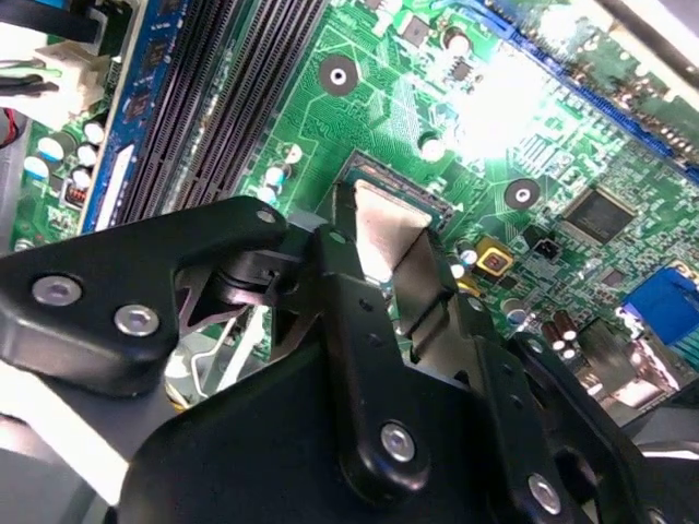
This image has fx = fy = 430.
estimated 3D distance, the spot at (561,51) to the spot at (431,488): 9cm
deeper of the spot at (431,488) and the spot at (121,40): the spot at (121,40)
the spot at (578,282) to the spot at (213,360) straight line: 15cm
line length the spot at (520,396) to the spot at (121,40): 13cm
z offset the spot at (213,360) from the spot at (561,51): 8cm
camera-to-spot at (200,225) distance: 9cm
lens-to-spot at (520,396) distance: 9cm
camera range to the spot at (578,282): 17cm
